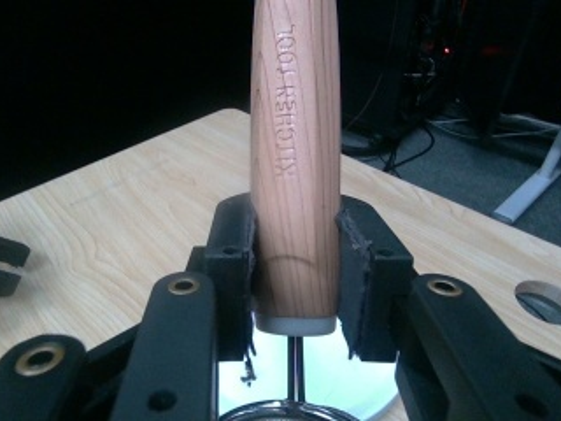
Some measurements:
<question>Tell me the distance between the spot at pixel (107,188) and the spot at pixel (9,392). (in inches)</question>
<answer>Around 19.9 in.</answer>
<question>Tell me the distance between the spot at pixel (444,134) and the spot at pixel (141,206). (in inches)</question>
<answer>Around 66.7 in.</answer>
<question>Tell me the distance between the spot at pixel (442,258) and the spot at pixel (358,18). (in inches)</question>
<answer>Around 53.5 in.</answer>
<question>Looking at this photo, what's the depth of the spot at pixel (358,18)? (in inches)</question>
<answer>About 58.8 in.</answer>
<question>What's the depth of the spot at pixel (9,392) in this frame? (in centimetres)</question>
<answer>4.8 cm from the camera.</answer>
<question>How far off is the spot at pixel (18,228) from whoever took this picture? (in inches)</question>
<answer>Depth: 17.4 in.</answer>
